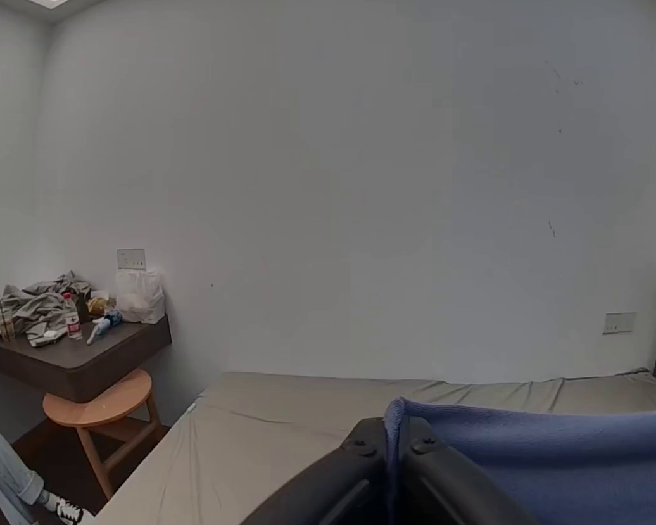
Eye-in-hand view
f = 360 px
- Tell me how far into the scene the surface at [192, 232] sits, measured from the camera. Tell me briefly.
- Depth: 4.8 feet.
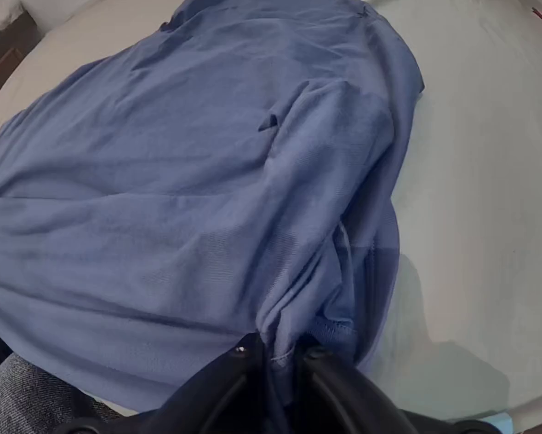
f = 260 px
- Tell me how far into the scene the surface at [154, 14] sits, measured from the camera. Tell me briefly.
- Depth: 1.0 feet.
